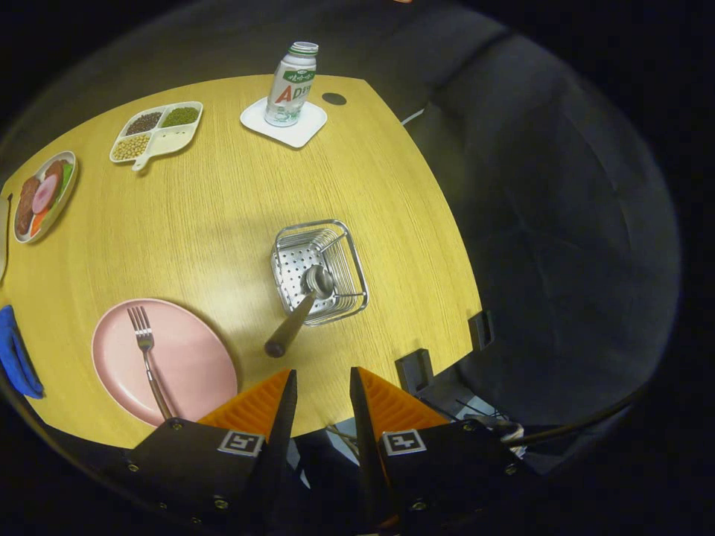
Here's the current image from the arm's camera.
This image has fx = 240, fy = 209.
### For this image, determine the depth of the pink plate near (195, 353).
0.22 m

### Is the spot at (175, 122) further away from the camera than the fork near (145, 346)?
yes

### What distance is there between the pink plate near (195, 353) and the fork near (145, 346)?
0.07 m

